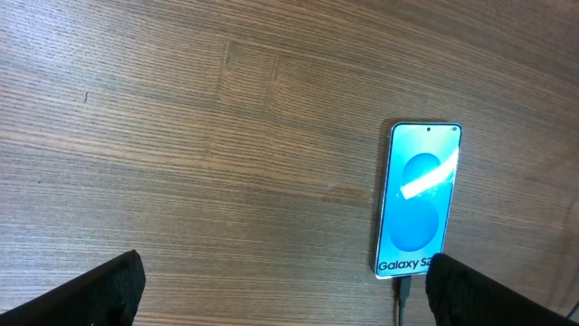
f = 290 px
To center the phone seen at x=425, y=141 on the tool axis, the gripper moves 11.6 cm right and 2.1 cm down.
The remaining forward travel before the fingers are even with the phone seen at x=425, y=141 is 16.3 cm.
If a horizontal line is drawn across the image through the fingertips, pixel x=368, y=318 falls below it.
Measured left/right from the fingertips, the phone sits 11.6 cm right.
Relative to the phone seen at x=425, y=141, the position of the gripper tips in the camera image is lower.
